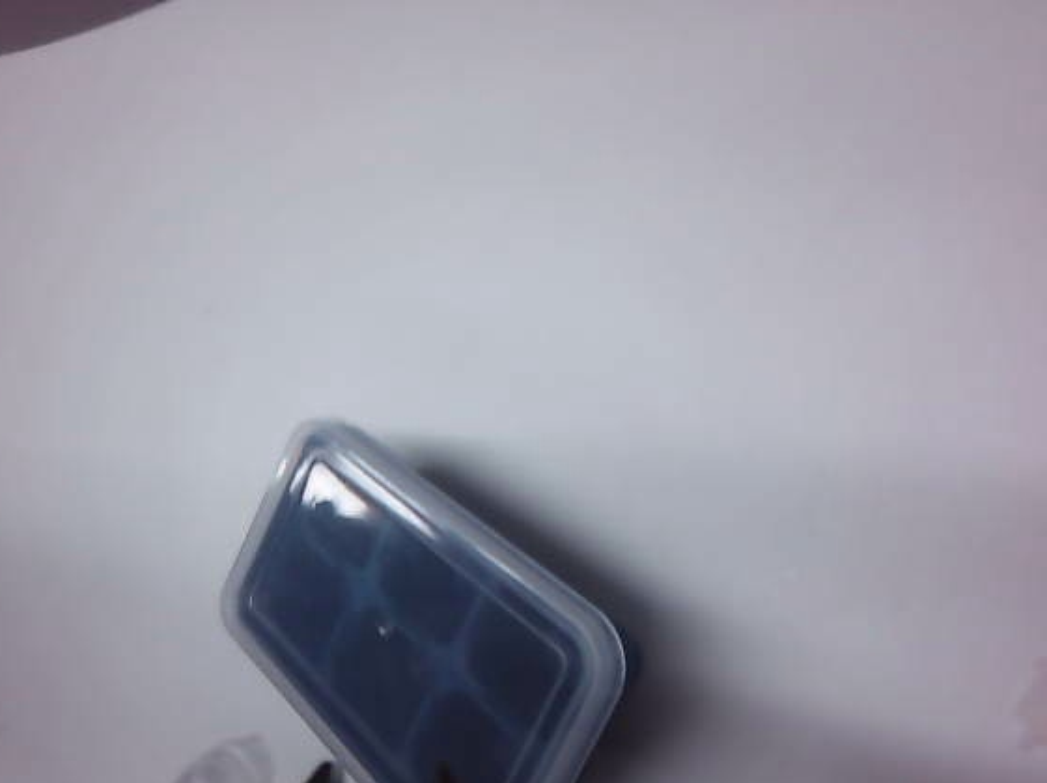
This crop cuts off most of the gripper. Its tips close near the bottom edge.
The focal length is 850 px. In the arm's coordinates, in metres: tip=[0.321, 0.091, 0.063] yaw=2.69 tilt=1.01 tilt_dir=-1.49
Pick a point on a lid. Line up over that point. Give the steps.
Lid: at (415, 636)
Going straight down, the gripper lands at: (756, 737)
Error right in the picture ≈ -0.068 m
Error up in the picture ≈ 0.019 m
Picture right, in the arm's axes = (cos(yaw), sin(yaw)) = (cos(2.69), sin(2.69)) = (-0.900, 0.436)
Picture up, in the arm's axes = (-sin(yaw), cos(yaw)) = (-0.436, -0.900)
Move = error right × picture right + error up × picture up = -0.068 × (-0.900, 0.436) + 0.019 × (-0.436, -0.900) = (0.053, -0.047) m
Target = tip + move = (0.321, 0.091) + (0.053, -0.047) = (0.374, 0.044) m
Length of the move = √(0.053² + (-0.047)²) = 0.071 m
Lined up to begin with (within 0.02 m)? 0.071 ≥ 0.02, so no
